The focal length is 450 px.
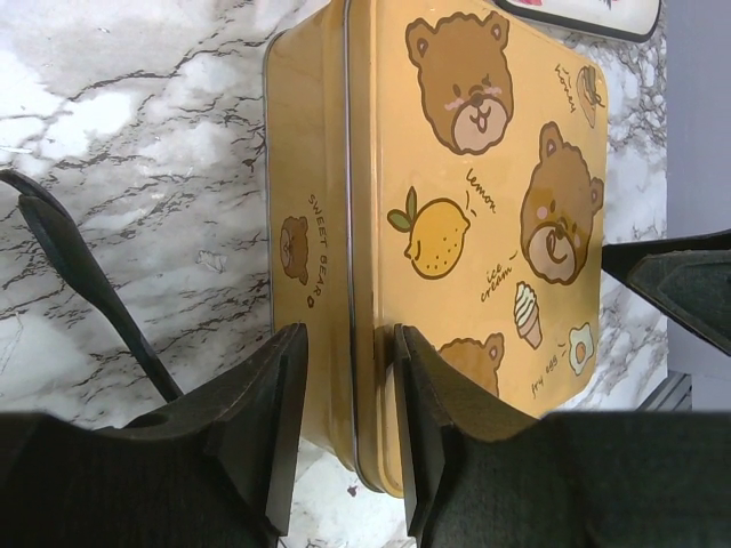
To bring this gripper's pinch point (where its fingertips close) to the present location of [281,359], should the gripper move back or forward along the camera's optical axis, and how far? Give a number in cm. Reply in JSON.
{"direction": "back", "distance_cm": 3.9}

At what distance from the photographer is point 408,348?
0.118 meters

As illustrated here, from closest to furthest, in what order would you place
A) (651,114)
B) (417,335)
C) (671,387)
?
1. (417,335)
2. (651,114)
3. (671,387)

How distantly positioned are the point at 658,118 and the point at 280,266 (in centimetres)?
45.0

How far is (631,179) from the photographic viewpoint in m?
0.419

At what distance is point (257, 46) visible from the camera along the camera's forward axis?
18.1 centimetres

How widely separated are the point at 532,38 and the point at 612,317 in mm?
315

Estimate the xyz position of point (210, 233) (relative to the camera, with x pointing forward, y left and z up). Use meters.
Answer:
(0.176, 0.063, 0.018)

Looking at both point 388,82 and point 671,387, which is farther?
point 671,387

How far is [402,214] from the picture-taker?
14.6cm

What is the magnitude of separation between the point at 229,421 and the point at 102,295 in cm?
10.4

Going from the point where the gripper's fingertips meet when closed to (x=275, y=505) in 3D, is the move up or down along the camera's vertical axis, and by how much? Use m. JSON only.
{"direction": "down", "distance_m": 0.033}

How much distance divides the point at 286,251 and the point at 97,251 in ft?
0.215

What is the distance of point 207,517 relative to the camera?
6.3 centimetres

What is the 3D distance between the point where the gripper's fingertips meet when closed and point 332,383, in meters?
0.022

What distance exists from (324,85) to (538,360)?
0.519 ft

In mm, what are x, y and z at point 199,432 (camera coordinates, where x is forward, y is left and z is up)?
(61, 23, -21)

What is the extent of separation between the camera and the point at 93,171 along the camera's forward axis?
0.489 ft

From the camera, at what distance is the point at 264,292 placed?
193mm

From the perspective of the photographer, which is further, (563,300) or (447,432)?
(563,300)

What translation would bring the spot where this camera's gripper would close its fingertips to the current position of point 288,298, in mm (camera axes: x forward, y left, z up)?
(31, 26, 11)

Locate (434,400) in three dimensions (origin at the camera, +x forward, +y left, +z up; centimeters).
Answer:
(8.4, -1.2, -2.3)

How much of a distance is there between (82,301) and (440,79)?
0.470 ft

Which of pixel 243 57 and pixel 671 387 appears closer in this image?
pixel 243 57

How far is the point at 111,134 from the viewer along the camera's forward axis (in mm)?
151

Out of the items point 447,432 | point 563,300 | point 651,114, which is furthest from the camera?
point 651,114

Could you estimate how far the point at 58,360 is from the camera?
148 millimetres
